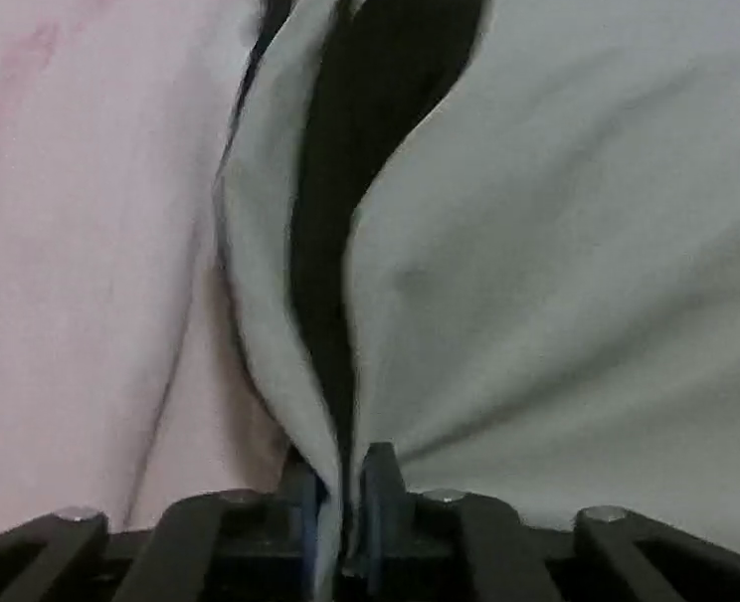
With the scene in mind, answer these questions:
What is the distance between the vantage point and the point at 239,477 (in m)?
0.176

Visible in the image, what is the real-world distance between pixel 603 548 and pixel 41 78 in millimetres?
282

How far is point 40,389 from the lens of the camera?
0.184m

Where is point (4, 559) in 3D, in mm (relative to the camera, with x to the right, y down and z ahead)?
(-44, 32, 77)

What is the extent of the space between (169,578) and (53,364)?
5.19 inches

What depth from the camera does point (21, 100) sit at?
0.266m

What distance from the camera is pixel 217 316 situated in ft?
0.690

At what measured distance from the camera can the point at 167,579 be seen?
0.076m

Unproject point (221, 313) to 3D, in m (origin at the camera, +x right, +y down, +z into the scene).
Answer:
(-0.043, 0.004, 0.211)

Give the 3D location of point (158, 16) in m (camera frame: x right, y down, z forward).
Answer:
(-0.097, -0.132, 0.314)

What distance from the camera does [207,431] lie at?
185mm

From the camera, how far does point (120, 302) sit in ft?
0.672

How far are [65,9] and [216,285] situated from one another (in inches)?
7.56

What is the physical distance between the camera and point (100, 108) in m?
0.266

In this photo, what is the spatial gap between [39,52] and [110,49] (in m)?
0.033

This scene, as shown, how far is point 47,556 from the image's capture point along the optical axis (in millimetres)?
78
